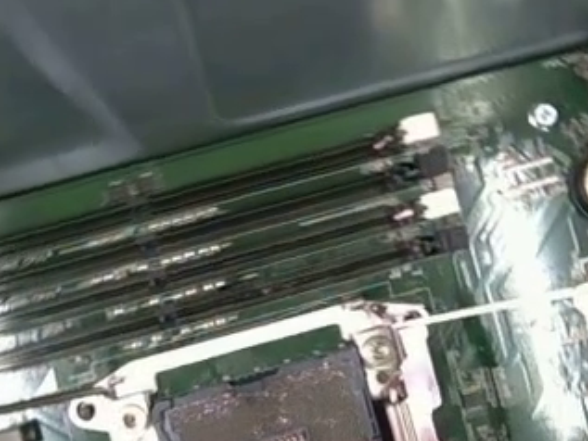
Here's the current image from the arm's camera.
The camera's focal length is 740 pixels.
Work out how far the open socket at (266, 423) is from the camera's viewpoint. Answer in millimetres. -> 200 mm
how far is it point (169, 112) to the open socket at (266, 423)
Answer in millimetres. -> 88 mm
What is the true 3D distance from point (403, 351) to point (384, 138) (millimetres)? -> 59 mm
